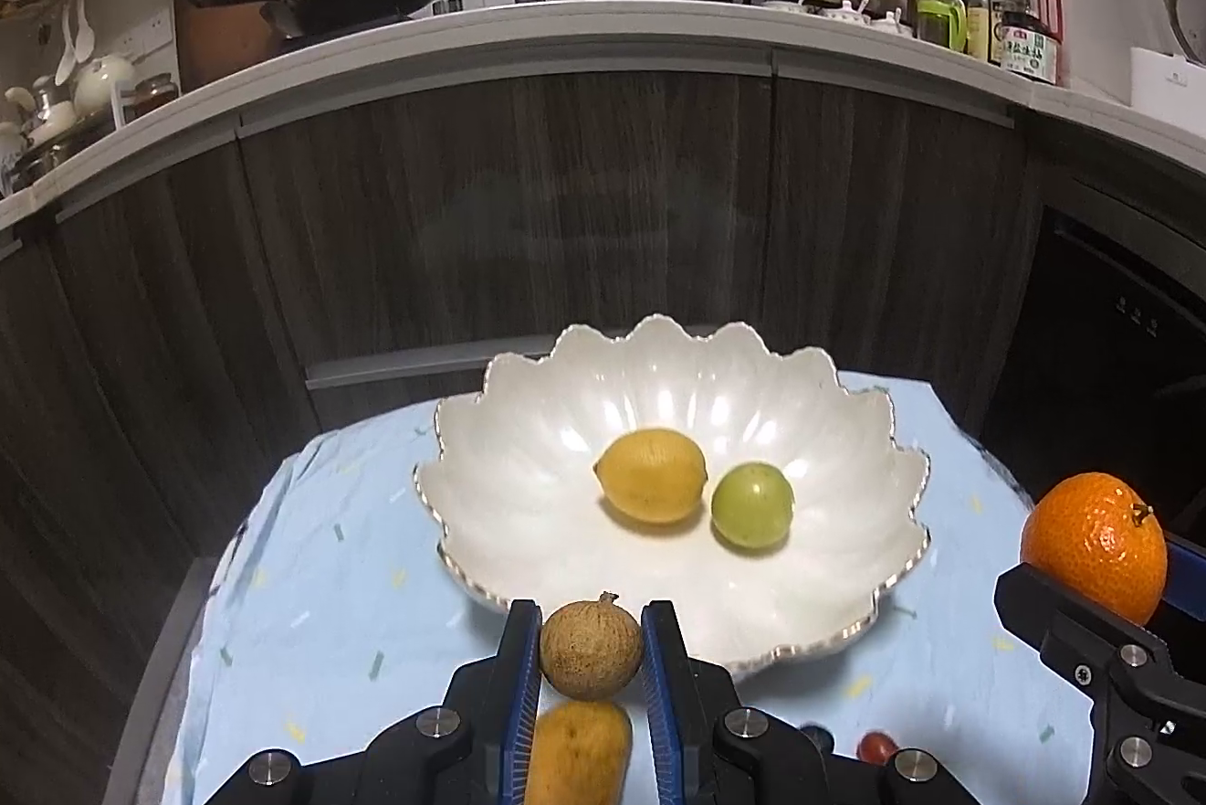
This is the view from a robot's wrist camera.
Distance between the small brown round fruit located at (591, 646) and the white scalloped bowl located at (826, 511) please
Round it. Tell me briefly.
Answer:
Roughly 27 cm.
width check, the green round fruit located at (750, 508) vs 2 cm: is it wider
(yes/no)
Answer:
yes
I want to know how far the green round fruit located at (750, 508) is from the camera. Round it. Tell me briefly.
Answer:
30 cm or so.
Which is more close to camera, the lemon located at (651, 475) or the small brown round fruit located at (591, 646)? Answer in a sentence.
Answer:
The small brown round fruit sits closer.
